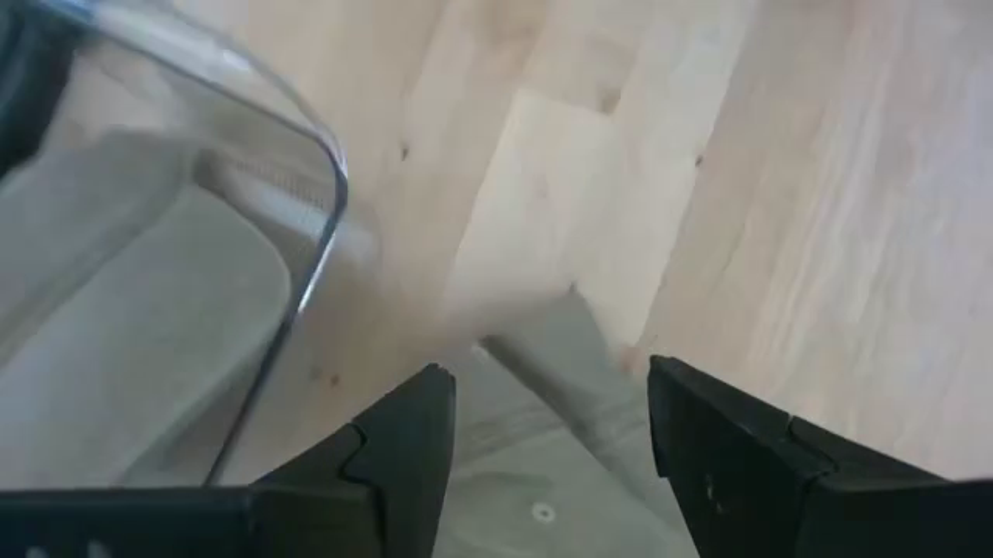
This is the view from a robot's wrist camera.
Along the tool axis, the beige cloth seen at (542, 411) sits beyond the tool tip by 6 centimeters.
